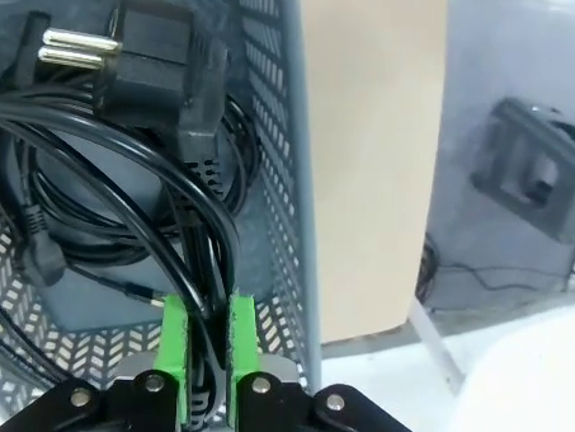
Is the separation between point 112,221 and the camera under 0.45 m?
yes
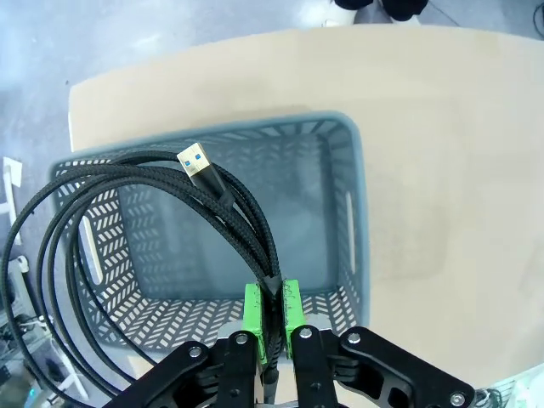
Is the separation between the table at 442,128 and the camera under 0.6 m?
yes
